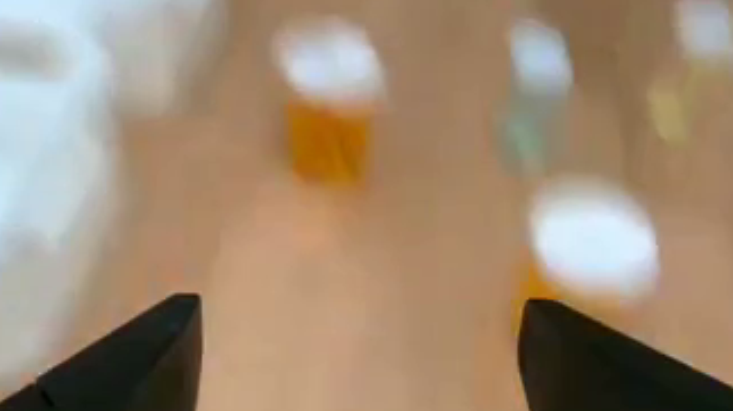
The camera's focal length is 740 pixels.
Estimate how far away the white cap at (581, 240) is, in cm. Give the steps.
Physical span: about 4.5 cm
Endpoints: (532, 240), (654, 240)
Span in the image = 654 - 532 = 122 px
Distance = focal length * physical span / span in the image = 740 * 4.5 / 122 = 27.3 cm
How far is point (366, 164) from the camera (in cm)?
37.8
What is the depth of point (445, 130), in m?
0.396
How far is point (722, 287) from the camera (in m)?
0.327
